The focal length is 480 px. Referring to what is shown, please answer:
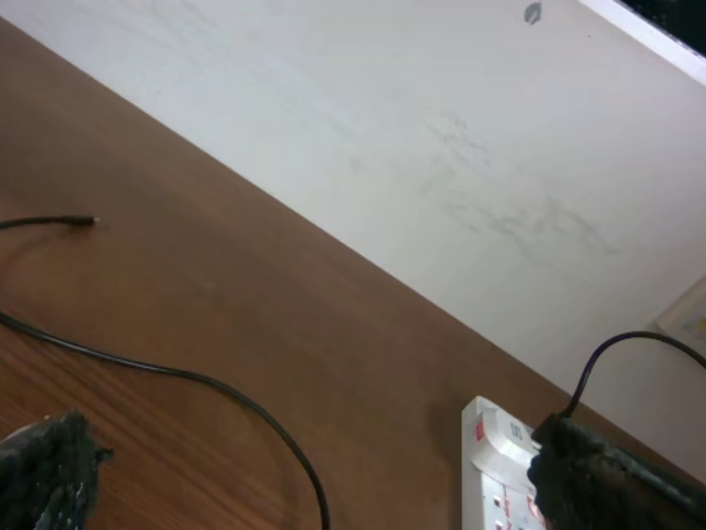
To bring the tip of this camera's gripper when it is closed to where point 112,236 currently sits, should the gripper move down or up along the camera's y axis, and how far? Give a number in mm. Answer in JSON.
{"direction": "up", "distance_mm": 59}

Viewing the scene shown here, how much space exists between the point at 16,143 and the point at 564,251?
59.4cm

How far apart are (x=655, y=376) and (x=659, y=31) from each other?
15.98 inches

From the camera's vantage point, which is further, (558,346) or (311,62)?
(558,346)

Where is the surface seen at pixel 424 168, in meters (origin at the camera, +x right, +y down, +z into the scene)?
(0.085, -0.116, 0.584)

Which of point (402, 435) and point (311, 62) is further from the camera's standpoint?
point (311, 62)

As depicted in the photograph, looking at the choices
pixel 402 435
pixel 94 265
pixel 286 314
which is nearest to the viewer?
pixel 94 265

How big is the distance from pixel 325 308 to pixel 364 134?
0.751 feet

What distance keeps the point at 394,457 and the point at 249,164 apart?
41.2 cm

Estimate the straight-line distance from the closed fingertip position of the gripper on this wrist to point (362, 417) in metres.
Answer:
0.30

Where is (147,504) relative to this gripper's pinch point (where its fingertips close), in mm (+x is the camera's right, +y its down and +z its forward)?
(-98, 88, 142)

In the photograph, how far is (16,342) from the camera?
10.35 inches

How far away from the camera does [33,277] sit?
0.30 meters

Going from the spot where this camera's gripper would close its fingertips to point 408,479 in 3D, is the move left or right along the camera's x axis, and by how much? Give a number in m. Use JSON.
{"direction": "right", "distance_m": 0.047}

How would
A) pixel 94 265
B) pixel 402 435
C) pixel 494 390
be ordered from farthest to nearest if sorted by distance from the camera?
pixel 494 390, pixel 402 435, pixel 94 265

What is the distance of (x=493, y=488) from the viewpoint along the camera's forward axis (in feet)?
1.18

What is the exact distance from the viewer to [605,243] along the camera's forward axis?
58.1 centimetres

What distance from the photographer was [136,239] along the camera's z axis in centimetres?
40.0

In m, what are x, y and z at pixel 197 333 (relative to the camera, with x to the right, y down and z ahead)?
(-0.117, 0.052, 0.354)

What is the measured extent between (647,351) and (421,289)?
0.29 m

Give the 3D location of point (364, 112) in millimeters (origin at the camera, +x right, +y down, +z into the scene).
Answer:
(12, -182, 572)

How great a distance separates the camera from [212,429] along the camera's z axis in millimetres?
294

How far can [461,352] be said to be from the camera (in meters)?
0.57

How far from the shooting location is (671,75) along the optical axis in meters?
0.51

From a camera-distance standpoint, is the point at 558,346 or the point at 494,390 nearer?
the point at 494,390

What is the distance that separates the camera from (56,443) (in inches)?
3.15

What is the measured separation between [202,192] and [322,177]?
0.16 meters
